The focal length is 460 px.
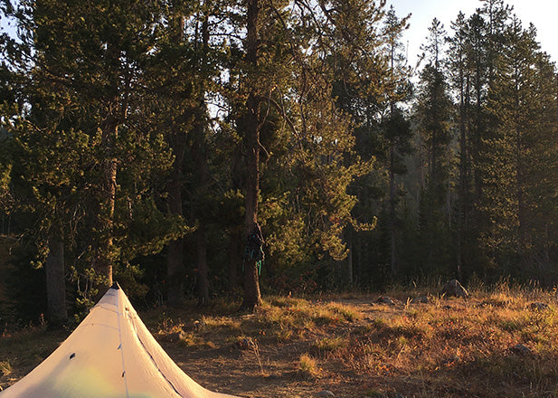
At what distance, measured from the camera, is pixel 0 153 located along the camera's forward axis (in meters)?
12.0

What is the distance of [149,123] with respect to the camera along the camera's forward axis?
31.8 ft

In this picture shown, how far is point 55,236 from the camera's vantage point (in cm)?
1054

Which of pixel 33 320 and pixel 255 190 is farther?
pixel 33 320

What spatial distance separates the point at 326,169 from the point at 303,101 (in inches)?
75.3

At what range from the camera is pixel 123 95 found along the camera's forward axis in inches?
358

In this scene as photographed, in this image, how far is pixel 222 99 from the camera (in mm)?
12098

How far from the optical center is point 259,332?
438 inches

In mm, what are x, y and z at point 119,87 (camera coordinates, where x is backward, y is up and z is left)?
(-8886, 2111, 2964)

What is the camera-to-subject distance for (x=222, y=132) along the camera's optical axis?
13964 mm

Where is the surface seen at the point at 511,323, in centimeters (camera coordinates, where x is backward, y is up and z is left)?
(-1150, -316, -593)

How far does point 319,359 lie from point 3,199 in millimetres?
6887

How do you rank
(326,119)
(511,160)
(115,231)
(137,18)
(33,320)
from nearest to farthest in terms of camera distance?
(137,18)
(115,231)
(326,119)
(33,320)
(511,160)

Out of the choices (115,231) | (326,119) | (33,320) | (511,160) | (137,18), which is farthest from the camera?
(511,160)

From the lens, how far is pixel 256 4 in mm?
12106

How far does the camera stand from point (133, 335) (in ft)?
22.4

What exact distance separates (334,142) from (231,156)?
3.90 m

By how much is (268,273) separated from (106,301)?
13345 mm

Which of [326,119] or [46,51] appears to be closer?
[46,51]

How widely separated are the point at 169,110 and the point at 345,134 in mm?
5125

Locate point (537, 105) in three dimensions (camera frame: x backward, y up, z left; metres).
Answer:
(-26.87, 5.71, -15.81)

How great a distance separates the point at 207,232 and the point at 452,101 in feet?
90.3

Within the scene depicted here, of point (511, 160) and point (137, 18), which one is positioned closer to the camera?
point (137, 18)
